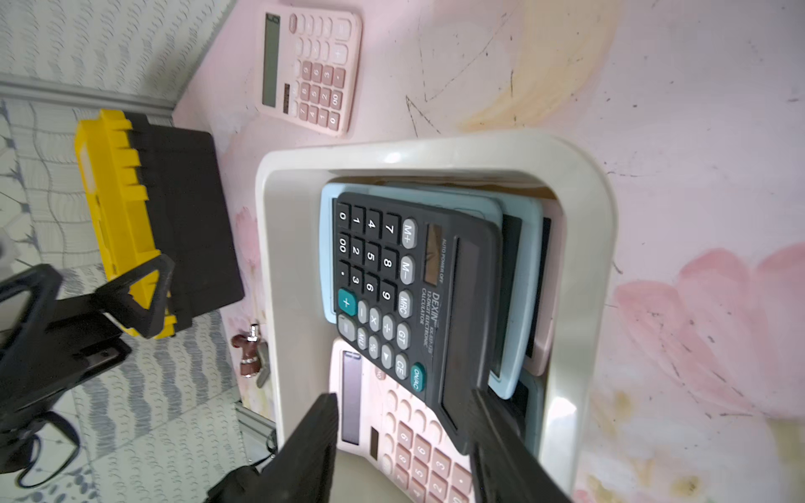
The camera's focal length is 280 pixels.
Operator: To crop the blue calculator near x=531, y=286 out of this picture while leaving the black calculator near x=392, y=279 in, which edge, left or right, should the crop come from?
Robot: right
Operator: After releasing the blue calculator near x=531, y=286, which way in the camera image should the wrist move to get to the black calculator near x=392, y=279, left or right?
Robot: left
